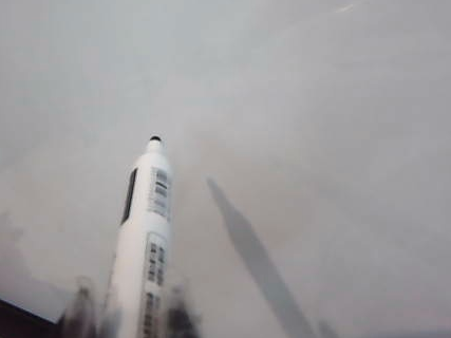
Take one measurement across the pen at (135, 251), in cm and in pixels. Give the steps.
Physical size ≈ 1.3 cm
Endpoints: (116, 250), (167, 254)
Size in the image = √((167 − 116)² + (254 − 250)²) = 51 px
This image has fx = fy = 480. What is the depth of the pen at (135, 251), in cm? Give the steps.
Depth = focal length × physical size ÷ size in the image = 480 × 1.3 ÷ 51 = 12.2 cm
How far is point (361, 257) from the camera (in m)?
0.201
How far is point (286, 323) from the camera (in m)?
0.255
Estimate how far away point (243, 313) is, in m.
0.272
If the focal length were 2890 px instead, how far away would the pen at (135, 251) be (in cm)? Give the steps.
Depth = focal length × physical size ÷ size in the image = 2890 × 1.3 ÷ 51 = 73.7 cm
